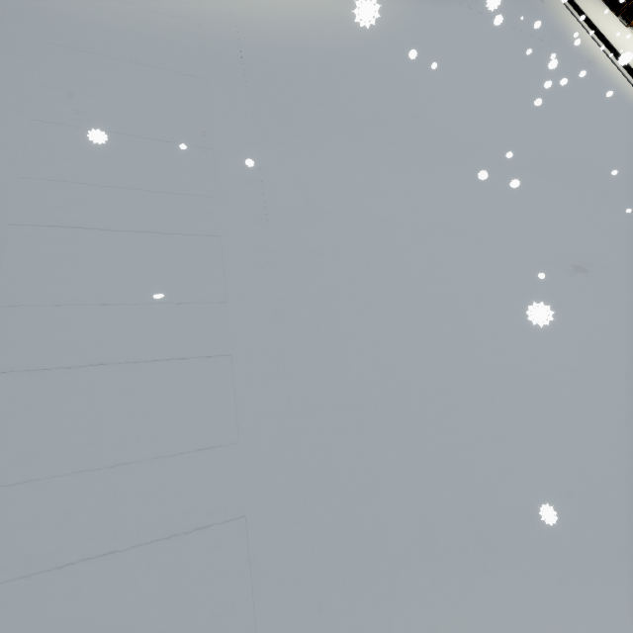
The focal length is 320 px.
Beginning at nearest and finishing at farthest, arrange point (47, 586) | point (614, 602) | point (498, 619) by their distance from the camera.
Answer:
1. point (47, 586)
2. point (498, 619)
3. point (614, 602)

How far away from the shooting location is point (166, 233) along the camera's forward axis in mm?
3436

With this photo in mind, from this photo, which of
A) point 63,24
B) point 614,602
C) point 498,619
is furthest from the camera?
point 63,24

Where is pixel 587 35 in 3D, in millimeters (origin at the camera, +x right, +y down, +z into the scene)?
(12767, -13280, 14938)

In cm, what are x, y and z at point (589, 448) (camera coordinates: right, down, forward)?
(366, 177, 424)

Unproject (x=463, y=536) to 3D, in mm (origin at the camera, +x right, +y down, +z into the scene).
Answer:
(1469, 2201, 3166)

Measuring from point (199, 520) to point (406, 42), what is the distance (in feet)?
33.4

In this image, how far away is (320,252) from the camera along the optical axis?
4055 mm

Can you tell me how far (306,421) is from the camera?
3.12m

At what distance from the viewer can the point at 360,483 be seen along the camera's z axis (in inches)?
120

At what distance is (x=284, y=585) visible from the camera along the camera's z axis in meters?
2.53

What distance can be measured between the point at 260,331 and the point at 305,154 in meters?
2.95

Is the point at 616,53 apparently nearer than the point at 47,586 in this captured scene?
No

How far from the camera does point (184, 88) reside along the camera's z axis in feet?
14.5

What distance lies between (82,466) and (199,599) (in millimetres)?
1314

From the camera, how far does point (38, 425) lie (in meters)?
2.41

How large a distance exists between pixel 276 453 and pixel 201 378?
0.98 m

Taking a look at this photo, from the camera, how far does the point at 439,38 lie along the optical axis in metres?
8.47

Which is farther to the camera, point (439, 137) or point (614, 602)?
point (439, 137)

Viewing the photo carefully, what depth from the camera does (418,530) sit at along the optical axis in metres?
3.04

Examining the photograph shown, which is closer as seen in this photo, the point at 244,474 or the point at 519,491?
the point at 244,474

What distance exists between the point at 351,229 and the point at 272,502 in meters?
3.38

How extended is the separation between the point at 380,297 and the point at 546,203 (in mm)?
5238
